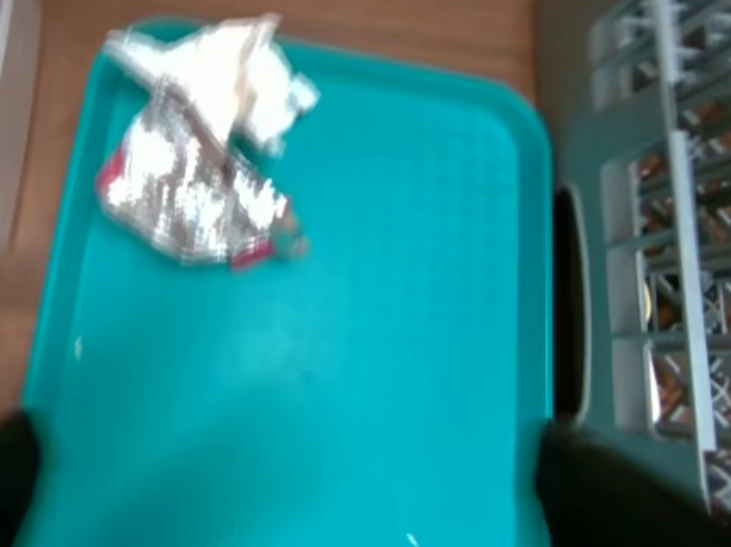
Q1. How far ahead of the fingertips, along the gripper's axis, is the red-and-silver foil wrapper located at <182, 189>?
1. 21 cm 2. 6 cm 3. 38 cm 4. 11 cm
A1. 1

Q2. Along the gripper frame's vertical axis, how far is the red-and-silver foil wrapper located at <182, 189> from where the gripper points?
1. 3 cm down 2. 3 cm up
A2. 1

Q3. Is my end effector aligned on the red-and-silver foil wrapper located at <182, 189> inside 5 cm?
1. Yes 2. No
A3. 2

